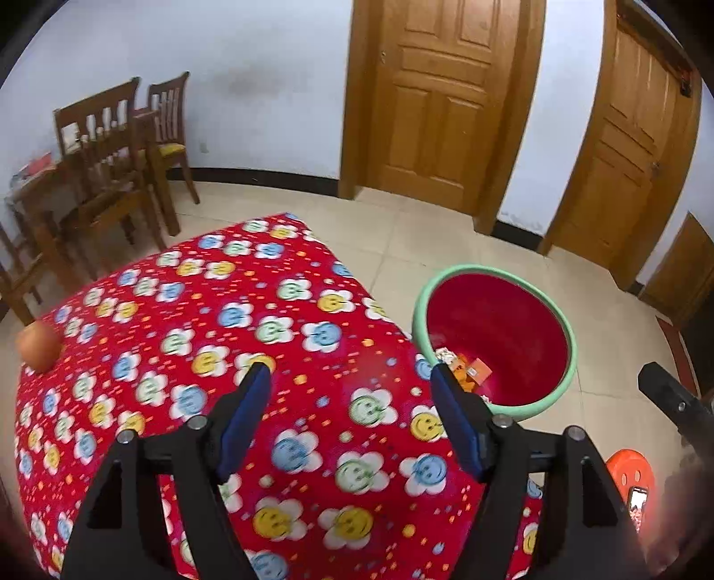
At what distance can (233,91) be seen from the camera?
1.288 m

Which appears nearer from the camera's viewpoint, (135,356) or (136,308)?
(135,356)

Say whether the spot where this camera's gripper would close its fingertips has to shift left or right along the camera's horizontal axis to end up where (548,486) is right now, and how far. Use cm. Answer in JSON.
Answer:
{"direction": "right", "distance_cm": 5.9}

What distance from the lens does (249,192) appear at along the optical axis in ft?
5.528

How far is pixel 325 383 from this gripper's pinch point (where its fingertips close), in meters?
0.111

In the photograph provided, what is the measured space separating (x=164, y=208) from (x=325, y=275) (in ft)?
4.476

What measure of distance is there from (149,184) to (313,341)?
144.1cm

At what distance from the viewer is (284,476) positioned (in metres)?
0.170

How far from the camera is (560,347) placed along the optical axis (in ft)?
1.025

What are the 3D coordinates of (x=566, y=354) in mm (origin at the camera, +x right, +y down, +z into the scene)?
(294, 82, 291)

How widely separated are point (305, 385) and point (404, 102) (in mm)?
1681

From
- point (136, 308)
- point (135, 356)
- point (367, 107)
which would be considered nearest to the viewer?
point (135, 356)

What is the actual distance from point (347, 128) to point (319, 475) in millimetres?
1576

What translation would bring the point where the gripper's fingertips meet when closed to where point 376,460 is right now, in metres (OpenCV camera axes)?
(0.018, 0.093, 0.054)

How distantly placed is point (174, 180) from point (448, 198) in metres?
2.225

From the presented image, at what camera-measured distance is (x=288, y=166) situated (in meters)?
1.617

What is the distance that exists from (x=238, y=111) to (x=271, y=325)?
1808 millimetres

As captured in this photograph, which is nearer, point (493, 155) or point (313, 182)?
point (493, 155)

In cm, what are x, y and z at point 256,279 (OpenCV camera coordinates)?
(-11.8, -2.0, 31.8)

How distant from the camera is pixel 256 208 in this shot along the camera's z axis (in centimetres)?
154.6

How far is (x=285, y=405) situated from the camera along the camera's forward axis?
0.213m

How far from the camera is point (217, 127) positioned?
1504 mm

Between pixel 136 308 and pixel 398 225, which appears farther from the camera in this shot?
pixel 398 225

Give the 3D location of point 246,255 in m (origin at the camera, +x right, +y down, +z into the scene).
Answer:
(-0.146, -0.054, 0.349)

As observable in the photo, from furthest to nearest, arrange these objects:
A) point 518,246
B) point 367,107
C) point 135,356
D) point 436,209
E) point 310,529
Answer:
point 436,209 > point 518,246 > point 367,107 > point 135,356 > point 310,529

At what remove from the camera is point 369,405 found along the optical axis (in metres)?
0.218

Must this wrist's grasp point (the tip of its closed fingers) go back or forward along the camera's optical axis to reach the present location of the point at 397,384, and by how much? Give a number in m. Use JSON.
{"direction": "forward", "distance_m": 0.103}
